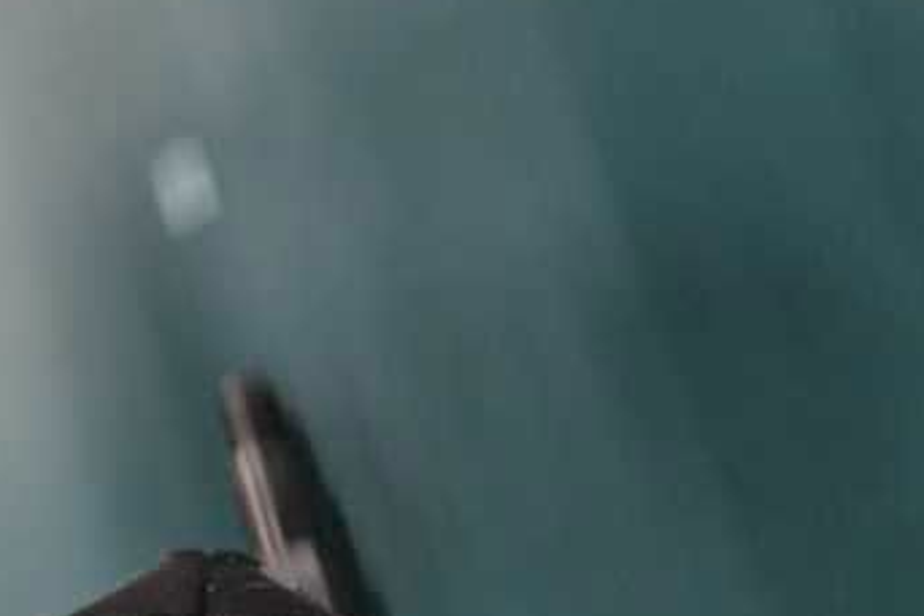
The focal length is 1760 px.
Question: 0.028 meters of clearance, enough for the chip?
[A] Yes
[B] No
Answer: A

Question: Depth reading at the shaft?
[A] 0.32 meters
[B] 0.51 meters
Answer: A

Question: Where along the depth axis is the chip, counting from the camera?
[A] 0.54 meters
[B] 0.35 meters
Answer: B

